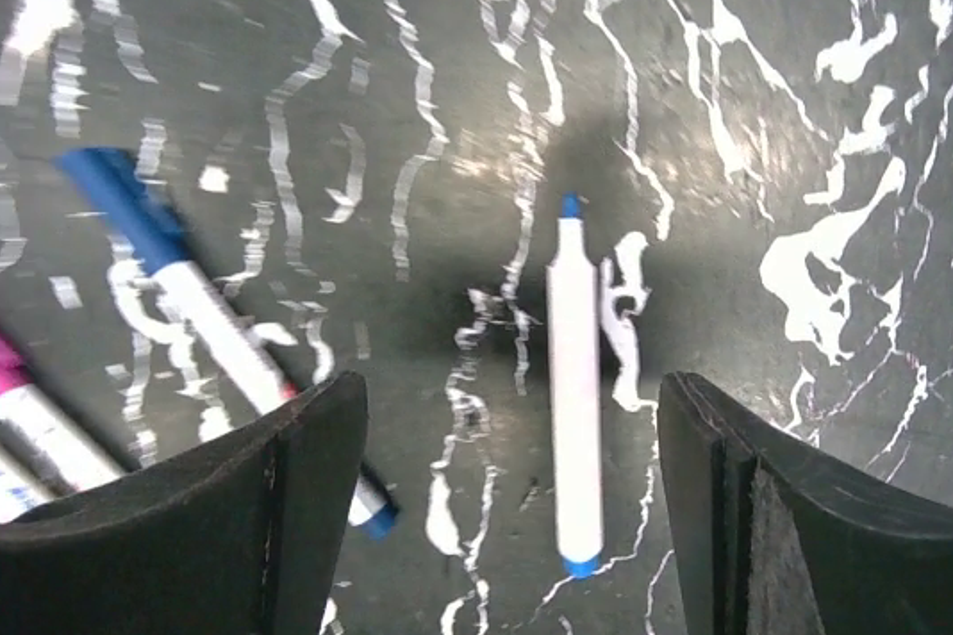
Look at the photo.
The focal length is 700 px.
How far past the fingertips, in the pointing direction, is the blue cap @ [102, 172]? I'd say 2.8 in.
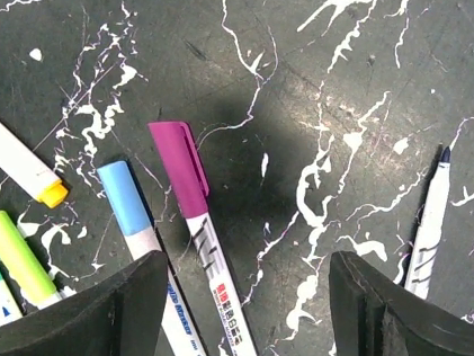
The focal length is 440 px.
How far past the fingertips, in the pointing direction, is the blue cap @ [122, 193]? I'd say 1.6 in.
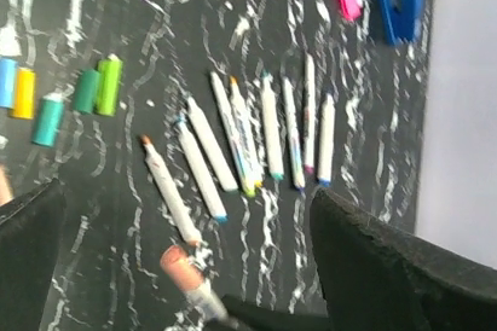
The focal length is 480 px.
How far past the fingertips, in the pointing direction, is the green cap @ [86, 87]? I'd say 6.1 in.
